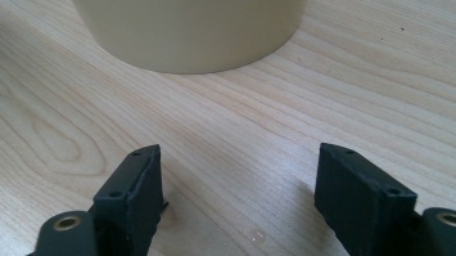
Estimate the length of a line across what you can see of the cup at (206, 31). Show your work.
Real size ~ 10.6 cm
Edge pixels: (90, 31), (293, 31)
Apparent size = 293 - 90 = 203 px
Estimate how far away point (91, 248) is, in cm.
5.2
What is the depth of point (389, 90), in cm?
13.7
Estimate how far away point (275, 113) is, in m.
0.130
